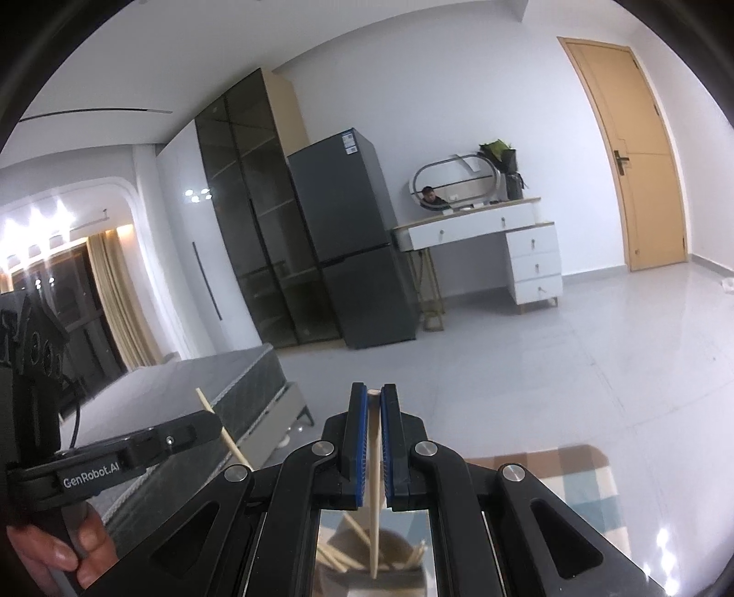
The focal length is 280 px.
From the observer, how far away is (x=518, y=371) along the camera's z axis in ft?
3.837

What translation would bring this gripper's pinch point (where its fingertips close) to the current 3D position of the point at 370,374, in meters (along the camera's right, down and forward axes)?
(-0.024, 0.278, 1.445)

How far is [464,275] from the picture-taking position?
82.06 inches

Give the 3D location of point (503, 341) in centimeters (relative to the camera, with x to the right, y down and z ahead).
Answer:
(71.2, 12.9, 145.1)

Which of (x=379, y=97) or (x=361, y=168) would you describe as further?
(x=379, y=97)

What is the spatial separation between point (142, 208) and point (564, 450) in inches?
122.94

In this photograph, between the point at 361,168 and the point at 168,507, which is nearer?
the point at 168,507

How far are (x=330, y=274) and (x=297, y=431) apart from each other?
96.9 cm

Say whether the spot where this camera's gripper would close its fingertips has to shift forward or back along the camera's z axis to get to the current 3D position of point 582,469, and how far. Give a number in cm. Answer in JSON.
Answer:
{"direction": "forward", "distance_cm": 19.5}

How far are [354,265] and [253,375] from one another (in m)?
0.950

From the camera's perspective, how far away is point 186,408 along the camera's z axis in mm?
793

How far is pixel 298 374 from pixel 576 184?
8.100 feet

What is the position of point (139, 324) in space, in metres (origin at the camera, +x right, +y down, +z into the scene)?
(-3.403, 0.083, 3.043)

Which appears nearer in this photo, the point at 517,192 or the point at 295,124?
the point at 517,192

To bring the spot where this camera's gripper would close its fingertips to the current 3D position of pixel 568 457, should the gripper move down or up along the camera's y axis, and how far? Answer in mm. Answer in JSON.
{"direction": "down", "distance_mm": 204}

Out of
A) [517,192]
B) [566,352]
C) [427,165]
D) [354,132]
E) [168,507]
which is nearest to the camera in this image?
[168,507]

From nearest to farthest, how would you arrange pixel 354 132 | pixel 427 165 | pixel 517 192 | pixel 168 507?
pixel 168 507 → pixel 354 132 → pixel 517 192 → pixel 427 165

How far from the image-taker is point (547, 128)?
1.437 m

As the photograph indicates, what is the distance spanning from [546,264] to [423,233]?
2.561 ft

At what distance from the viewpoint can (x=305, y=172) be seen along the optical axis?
152.9 cm

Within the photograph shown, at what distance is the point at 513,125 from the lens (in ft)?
4.959

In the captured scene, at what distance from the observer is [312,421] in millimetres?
1243

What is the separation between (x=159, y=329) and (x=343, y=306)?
285.8cm

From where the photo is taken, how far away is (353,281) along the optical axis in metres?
1.734

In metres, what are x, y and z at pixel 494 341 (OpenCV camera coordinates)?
(0.673, 0.128, 1.481)

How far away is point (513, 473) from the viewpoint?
0.208 feet

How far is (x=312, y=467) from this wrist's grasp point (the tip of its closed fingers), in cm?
6.2
